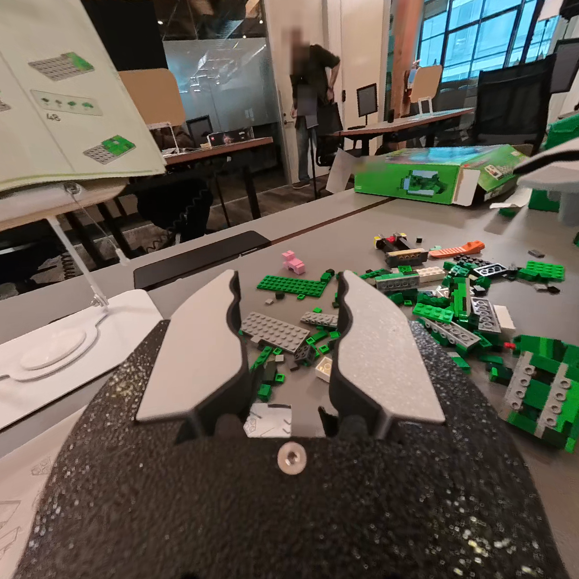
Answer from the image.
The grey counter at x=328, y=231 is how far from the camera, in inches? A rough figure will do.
Depth: 19 in.
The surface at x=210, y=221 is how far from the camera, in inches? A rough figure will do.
Depth: 125 in.
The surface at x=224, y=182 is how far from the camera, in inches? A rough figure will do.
Depth: 163 in.
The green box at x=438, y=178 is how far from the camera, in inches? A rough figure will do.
Depth: 20 in.
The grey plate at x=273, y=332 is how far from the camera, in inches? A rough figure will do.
Depth: 10 in.
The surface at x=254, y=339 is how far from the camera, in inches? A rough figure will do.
Depth: 10 in.
